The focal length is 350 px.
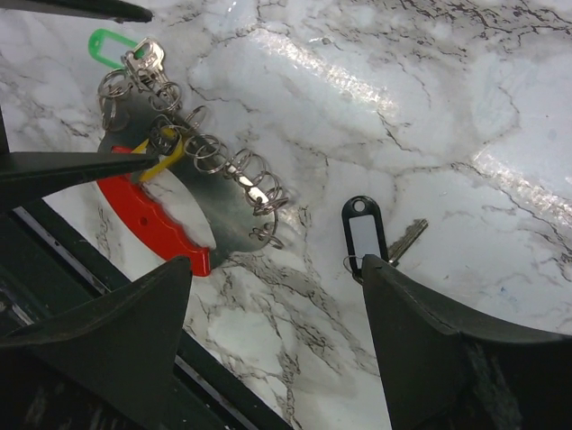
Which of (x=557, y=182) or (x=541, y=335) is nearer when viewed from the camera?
(x=541, y=335)

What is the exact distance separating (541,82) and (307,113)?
0.390 feet

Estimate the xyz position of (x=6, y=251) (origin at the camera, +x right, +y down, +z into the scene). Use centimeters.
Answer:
(-24.9, 3.2, 31.3)

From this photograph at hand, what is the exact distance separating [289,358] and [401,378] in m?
0.144

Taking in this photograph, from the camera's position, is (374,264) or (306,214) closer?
(374,264)

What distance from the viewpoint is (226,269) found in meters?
0.240

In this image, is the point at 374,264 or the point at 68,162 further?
the point at 68,162

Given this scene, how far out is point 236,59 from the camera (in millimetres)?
221

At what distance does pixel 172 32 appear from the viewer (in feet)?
0.768

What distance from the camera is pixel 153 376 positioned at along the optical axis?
4.26 inches

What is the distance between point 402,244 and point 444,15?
122 millimetres

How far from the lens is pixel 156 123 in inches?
9.23

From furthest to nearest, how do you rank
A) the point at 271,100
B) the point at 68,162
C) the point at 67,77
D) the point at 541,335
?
the point at 67,77
the point at 271,100
the point at 68,162
the point at 541,335

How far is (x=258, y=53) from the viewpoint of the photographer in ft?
0.708

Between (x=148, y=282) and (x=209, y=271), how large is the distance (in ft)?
0.430

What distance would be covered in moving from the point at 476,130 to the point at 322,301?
0.425ft

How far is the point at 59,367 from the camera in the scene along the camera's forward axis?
2.55 inches

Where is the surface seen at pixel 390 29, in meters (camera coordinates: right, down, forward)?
(0.056, -0.100, 0.190)

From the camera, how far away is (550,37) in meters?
0.166

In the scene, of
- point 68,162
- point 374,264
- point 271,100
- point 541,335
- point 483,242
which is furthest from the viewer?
point 271,100

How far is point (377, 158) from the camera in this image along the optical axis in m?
0.199

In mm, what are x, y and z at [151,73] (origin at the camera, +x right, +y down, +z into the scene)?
(-92, -96, 241)

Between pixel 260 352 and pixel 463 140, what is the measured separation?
0.592 ft
